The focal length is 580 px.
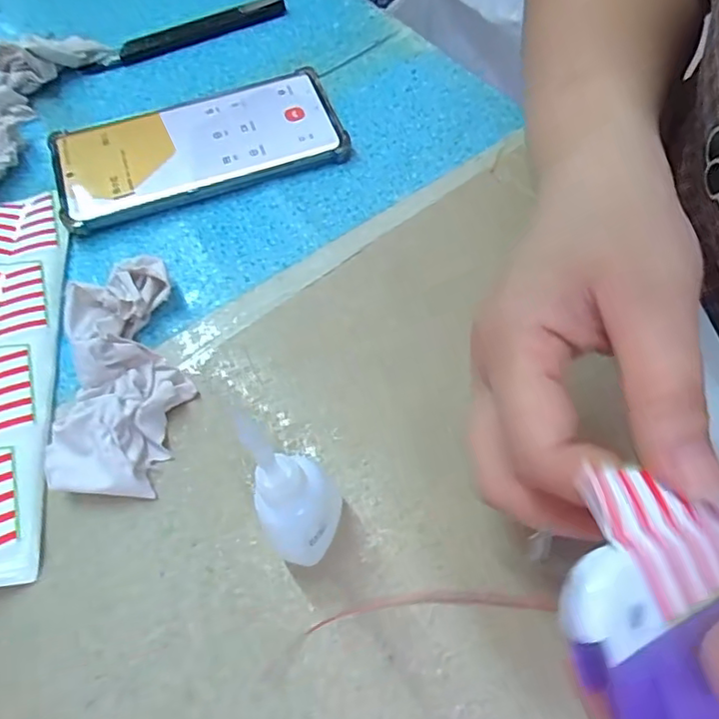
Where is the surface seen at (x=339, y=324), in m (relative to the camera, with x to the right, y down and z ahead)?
(-0.010, -0.018, 0.295)

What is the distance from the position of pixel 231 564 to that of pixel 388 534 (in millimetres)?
65

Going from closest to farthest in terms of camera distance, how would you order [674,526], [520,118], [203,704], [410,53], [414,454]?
[674,526] < [203,704] < [414,454] < [520,118] < [410,53]

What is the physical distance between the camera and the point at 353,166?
13.76 inches

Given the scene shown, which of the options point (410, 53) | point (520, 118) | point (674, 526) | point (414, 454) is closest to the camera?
point (674, 526)

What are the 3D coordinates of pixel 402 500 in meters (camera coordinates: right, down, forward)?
(0.019, 0.060, 0.243)

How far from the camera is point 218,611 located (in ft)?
0.756

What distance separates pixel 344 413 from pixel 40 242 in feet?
0.654

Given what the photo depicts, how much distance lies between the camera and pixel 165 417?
0.882ft

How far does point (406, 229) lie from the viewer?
0.320 meters

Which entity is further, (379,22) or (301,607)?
(379,22)

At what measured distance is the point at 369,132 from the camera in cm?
36.2

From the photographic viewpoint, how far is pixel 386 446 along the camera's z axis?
0.257 m

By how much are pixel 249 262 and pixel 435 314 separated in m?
0.107

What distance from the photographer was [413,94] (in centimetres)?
37.5

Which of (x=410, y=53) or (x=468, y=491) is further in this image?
(x=410, y=53)

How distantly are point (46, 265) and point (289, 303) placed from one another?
0.438 ft

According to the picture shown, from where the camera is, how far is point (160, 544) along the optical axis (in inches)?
9.72

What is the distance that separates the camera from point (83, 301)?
30.3 centimetres

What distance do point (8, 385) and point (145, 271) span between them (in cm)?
8.2

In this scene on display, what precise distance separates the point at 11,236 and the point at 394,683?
301mm

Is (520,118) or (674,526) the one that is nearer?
(674,526)

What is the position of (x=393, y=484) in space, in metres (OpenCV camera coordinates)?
(0.015, 0.054, 0.247)
